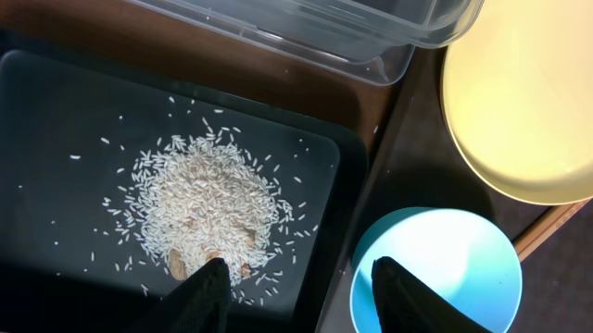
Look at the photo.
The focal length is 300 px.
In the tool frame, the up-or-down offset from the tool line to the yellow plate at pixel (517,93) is 2 centimetres up.
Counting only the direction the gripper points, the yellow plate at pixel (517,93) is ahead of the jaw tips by 16 centimetres.
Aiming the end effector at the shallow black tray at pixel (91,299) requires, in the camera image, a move down.
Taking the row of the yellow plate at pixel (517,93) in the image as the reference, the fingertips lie below it.
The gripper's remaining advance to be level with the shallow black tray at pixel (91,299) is 9 centimetres.
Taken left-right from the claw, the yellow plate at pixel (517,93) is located 17 centimetres to the right.
